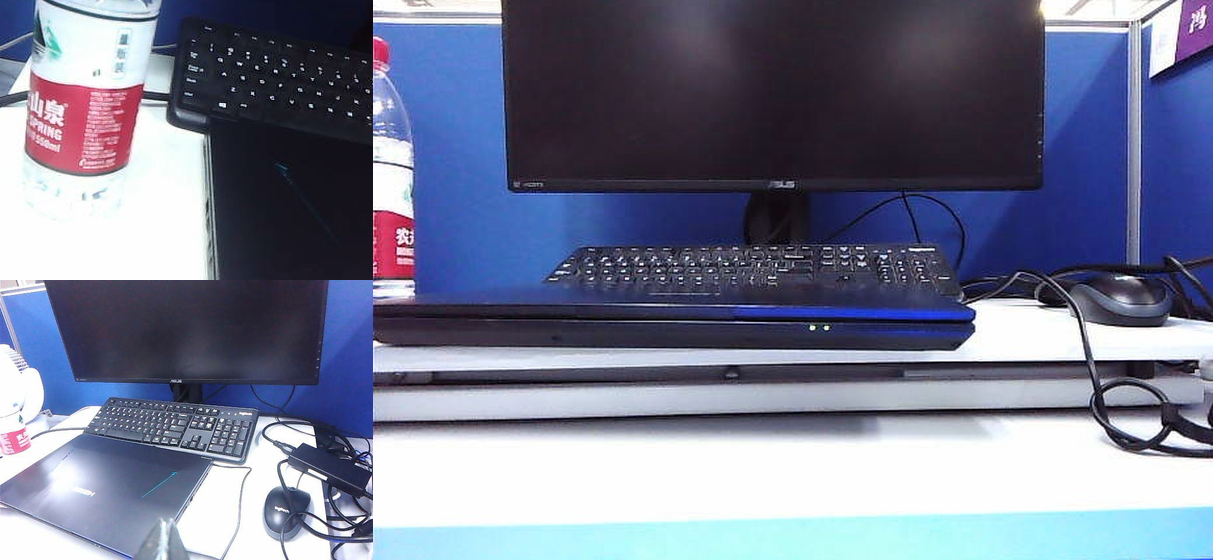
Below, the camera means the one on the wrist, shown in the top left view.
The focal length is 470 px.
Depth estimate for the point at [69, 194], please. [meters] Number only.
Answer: 0.266
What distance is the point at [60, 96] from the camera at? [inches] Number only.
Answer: 9.5
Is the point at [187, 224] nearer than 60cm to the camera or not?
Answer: Yes.
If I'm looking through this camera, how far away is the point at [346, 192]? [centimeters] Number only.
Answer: 33.2
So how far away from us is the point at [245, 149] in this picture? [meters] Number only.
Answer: 0.354
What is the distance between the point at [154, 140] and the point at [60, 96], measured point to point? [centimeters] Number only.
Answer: 16.2
